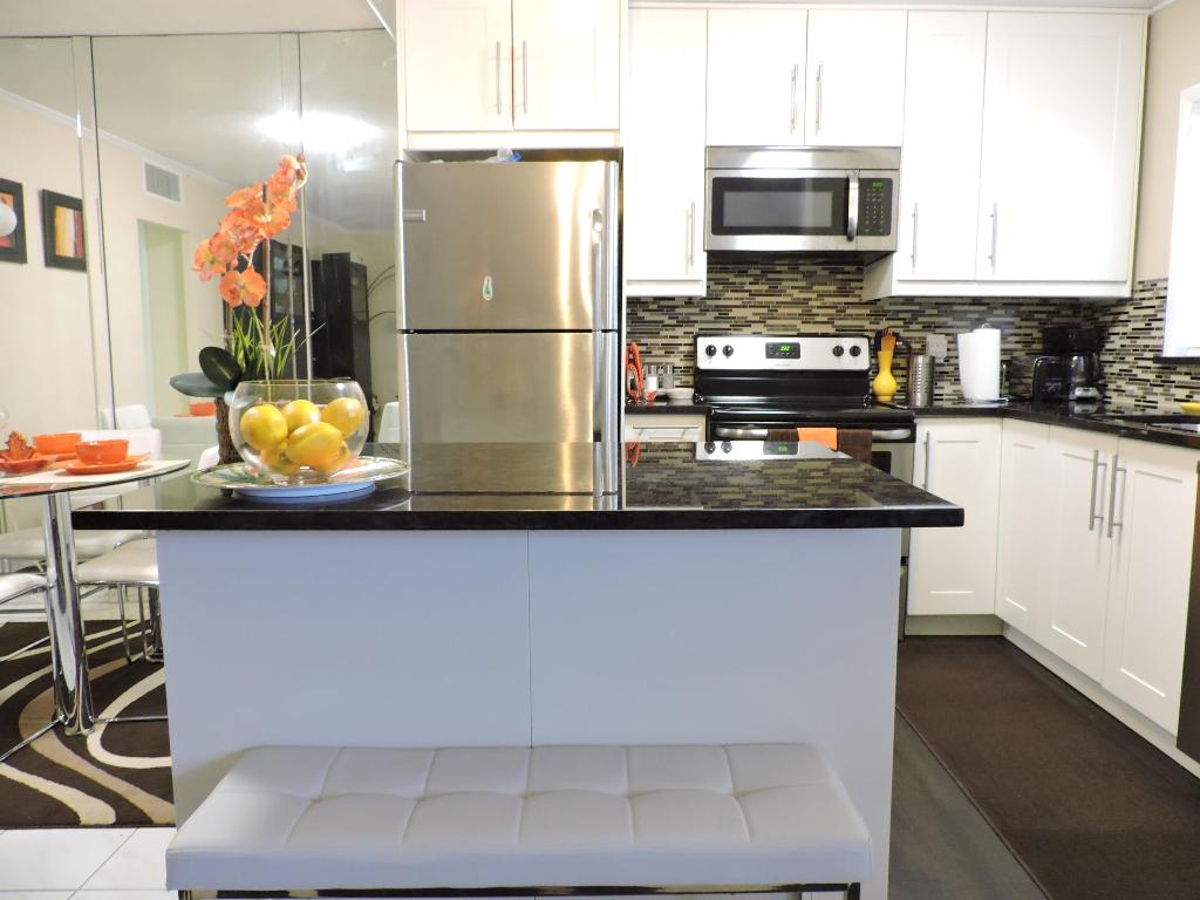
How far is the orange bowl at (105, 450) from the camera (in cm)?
252.2
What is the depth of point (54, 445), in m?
2.724
